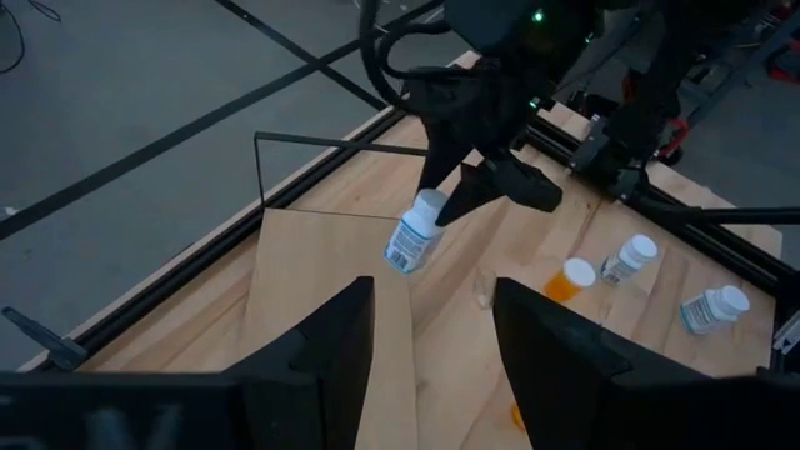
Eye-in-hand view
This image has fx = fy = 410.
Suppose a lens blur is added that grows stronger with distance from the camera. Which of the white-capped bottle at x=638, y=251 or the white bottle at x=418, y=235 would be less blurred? The white bottle.
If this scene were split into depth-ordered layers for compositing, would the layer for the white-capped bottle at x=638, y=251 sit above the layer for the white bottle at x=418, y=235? No.
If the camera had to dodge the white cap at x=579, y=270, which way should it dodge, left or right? Left.
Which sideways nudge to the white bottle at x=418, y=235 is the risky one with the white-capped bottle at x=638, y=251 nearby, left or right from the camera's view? Right.
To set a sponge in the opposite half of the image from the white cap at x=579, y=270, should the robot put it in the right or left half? Left.
